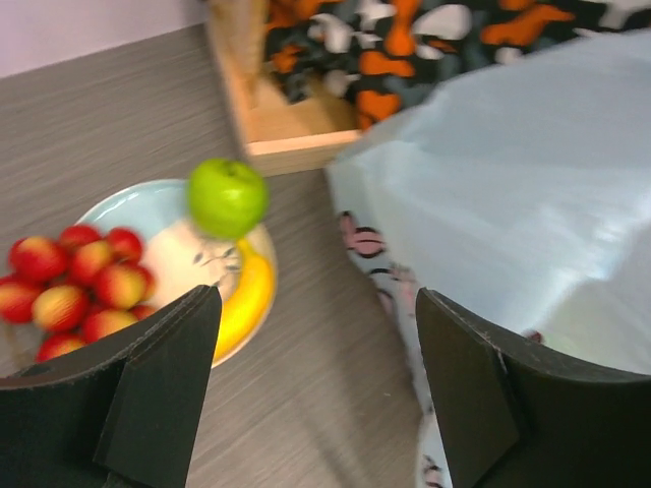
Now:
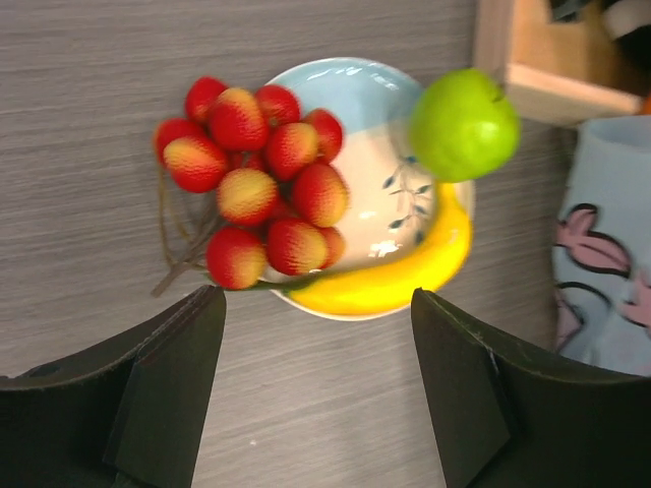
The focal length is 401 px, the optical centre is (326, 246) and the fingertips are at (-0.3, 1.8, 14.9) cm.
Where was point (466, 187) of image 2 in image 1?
[261, 237]
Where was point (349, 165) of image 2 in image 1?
[158, 257]
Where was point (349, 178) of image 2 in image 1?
[160, 266]
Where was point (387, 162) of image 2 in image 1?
[190, 244]
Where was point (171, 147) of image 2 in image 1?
out of view
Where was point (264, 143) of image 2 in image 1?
[66, 266]
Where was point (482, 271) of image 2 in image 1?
[308, 293]
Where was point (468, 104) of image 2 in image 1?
[206, 183]
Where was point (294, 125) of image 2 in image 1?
[87, 246]
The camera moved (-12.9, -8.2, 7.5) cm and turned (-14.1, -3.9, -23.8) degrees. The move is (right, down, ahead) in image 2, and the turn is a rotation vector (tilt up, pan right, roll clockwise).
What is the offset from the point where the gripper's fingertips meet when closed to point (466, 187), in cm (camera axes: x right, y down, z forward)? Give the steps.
Same point in image 1: (261, 237)
Lens distortion: small
Without the rotation = (261, 237) rotated by (14.1, 3.9, 23.8) degrees = (316, 118)
Parallax in x = 316 - 466 = -150 px
Pixels from centre = 316 - 326 = -10 px
Depth = (focal length * move right - pixels from centre * move ahead) / parallax = (401 * (-12.9) - (-10) * 7.5) / (-150) = (-5172.9 - (-75)) / (-150) = -5097.9 / (-150) = 34.0 cm
Right of the camera = (x - centre x) * depth / focal length = (466 - 326) * 34.0 / 401 = 11.9 cm
Down from the camera = (y - centre y) * depth / focal length = (187 - 246) * 34.0 / 401 = -5.0 cm
Offset = (right, down, depth) - fingertips = (11.9, -5.0, 34.0) - (-0.3, 1.8, 14.9) = (12.2, -6.8, 19.1) cm
Would the fingertips close on that exact spot? no
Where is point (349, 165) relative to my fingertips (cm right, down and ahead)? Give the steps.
Same point in image 1: (158, 257)
Lens distortion: small
Without the rotation = (158, 257) rotated by (14.1, 3.9, 23.8) degrees = (212, 95)
Parallax in x = 212 - 349 = -137 px
Pixels from centre = 212 - 326 = -114 px
Depth = (focal length * move right - pixels from centre * move ahead) / parallax = (401 * (-12.9) - (-114) * 7.5) / (-137) = (-5172.9 - (-855)) / (-137) = -4317.9 / (-137) = 31.5 cm
Right of the camera = (x - centre x) * depth / focal length = (349 - 326) * 31.5 / 401 = 1.8 cm
Down from the camera = (y - centre y) * depth / focal length = (165 - 246) * 31.5 / 401 = -6.4 cm
Offset = (right, down, depth) - fingertips = (1.8, -6.4, 31.5) - (-0.3, 1.8, 14.9) = (2.1, -8.2, 16.6) cm
Would the fingertips close on that exact spot? no
